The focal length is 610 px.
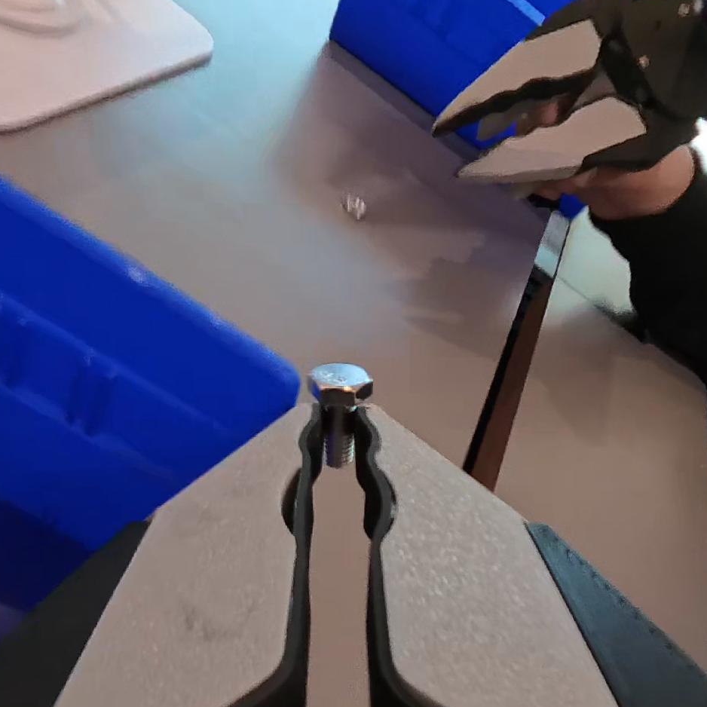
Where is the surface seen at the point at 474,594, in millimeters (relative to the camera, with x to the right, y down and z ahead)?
(16, 33, 78)

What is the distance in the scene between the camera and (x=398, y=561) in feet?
0.277

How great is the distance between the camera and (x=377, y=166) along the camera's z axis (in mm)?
471

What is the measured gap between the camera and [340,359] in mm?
313

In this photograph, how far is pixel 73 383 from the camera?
0.155 m

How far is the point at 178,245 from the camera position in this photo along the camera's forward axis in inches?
12.22

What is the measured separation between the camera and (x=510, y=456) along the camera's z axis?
0.329 metres

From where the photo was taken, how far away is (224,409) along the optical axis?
0.147 metres

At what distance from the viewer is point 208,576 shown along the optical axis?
0.263 ft

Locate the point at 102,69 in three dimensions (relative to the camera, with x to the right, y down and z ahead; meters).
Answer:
(-0.140, -0.151, 0.370)

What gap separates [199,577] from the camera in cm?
8.0
